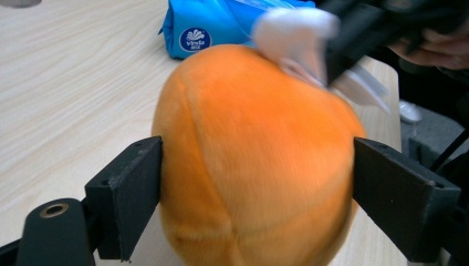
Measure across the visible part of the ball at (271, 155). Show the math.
Real size: about 6.9 cm
Opposite edges: (163, 155), (353, 155)
Size in pixels = 353 - 163 = 190 px
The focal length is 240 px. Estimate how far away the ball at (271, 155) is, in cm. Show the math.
Distance = focal length * real size / size in pixels = 240 * 6.9 / 190 = 8.7 cm
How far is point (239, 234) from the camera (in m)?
0.074
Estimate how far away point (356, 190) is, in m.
0.089
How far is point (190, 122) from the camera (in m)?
0.086
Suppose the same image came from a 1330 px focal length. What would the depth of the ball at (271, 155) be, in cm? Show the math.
Distance = focal length * real size / size in pixels = 1330 * 6.9 / 190 = 48.3 cm
